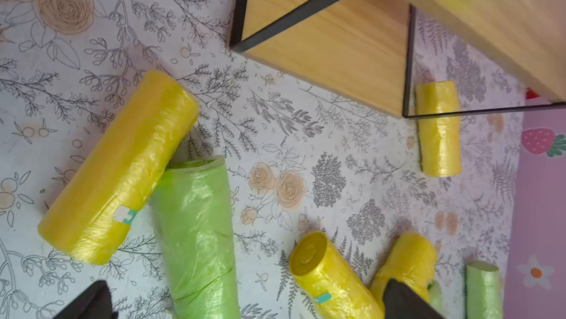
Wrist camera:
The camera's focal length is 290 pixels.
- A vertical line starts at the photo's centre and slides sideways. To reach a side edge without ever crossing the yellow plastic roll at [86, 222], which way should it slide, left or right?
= right
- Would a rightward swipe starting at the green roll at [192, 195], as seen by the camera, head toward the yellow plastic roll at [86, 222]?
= no
